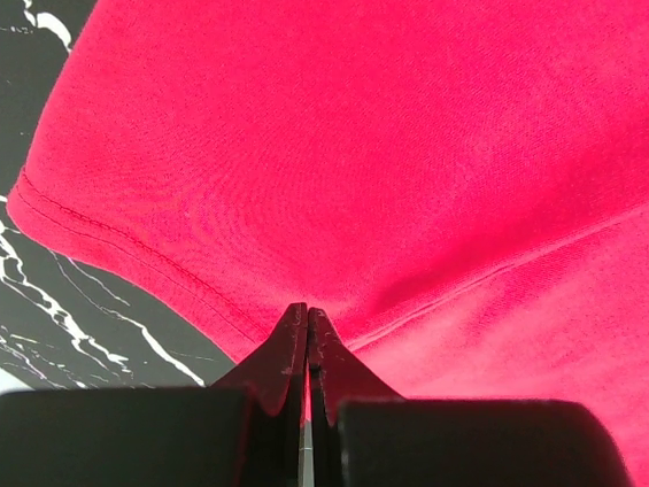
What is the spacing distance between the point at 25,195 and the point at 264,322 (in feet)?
0.298

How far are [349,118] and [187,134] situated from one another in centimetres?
4.7

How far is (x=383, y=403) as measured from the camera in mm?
33

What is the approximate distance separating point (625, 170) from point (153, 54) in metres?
0.119

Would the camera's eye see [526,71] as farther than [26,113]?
No

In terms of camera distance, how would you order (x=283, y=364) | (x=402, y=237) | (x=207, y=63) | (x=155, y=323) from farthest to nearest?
(x=155, y=323)
(x=402, y=237)
(x=207, y=63)
(x=283, y=364)

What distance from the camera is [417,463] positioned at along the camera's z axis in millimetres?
30

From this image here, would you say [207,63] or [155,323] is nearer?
[207,63]

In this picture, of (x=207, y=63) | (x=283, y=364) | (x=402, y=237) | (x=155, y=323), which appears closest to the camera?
(x=283, y=364)

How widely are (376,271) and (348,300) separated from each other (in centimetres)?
1.7

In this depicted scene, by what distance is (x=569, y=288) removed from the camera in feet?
0.428

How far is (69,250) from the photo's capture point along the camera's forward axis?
15.4 centimetres

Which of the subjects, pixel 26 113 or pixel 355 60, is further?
pixel 26 113

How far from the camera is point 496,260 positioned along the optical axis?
129 millimetres

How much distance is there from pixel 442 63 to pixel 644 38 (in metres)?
0.039

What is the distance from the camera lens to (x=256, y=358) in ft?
0.309

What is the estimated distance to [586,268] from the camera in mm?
125

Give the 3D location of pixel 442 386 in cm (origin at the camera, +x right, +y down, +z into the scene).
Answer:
(4.6, 5.5, 17.1)

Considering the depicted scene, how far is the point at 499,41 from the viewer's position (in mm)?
97

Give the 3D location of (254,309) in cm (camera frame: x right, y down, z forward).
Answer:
(-2.6, 2.5, 16.5)

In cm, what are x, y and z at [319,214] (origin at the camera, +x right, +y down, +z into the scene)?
(-0.1, -0.9, 13.6)

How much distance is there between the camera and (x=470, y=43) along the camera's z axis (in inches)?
3.89

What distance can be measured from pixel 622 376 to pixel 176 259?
155 millimetres
